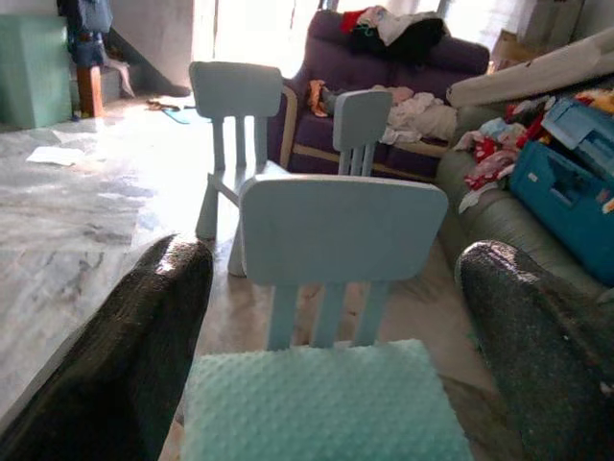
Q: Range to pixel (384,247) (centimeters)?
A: Pixel (384,247) is at a depth of 61.6 centimetres.
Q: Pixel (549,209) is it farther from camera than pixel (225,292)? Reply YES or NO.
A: NO
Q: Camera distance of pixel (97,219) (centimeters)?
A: Pixel (97,219) appears at a camera distance of 131.4 centimetres.
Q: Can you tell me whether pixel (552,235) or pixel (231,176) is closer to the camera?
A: In the depth comparison of pixel (552,235) and pixel (231,176), the closer one is pixel (552,235).
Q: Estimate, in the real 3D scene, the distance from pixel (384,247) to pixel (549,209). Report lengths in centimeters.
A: Pixel (549,209) lies at a distance from pixel (384,247) of about 61.8 centimetres.
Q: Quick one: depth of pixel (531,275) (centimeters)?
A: The distance from the camera to pixel (531,275) comes out to 8.1 centimetres.
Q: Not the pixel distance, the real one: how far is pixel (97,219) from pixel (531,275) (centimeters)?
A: The direct distance between pixel (97,219) and pixel (531,275) works out to 145.3 centimetres.
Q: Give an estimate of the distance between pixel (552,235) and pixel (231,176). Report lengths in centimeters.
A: Straight-line distance, pixel (552,235) to pixel (231,176): 90.2 centimetres.
